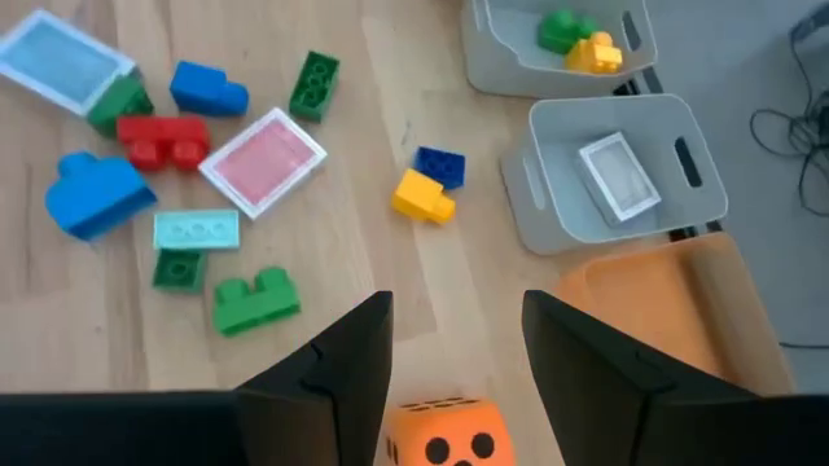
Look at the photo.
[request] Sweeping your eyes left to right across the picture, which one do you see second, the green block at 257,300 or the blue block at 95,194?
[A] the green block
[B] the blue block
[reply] A
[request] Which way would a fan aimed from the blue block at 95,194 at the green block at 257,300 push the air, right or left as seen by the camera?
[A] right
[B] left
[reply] A
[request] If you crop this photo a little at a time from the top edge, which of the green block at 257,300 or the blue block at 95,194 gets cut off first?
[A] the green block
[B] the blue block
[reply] B
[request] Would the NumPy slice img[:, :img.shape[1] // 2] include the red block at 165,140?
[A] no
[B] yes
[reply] B
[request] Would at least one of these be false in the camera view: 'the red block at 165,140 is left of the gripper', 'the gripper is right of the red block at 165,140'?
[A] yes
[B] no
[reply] B
